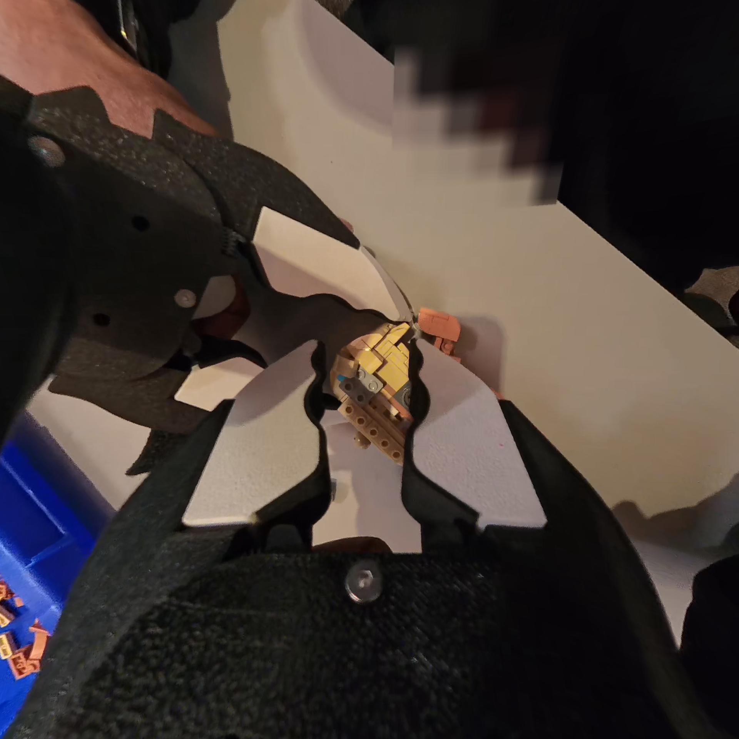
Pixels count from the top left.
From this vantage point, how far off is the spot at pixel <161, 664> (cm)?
4.1 cm
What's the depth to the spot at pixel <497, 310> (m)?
0.189 m
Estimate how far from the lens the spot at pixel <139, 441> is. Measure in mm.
207 mm
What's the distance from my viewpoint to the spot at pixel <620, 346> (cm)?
18.6 cm
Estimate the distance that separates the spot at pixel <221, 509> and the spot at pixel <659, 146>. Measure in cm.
28.4 cm
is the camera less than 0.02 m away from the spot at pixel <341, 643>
no
